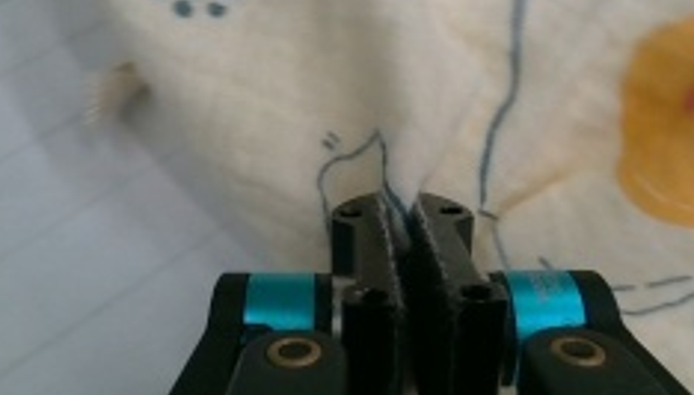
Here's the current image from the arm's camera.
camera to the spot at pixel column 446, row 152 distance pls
4.4 inches, roughly.
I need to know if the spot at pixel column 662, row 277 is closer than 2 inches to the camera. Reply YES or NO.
NO.
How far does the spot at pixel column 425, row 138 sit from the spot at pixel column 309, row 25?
approx 1.2 inches
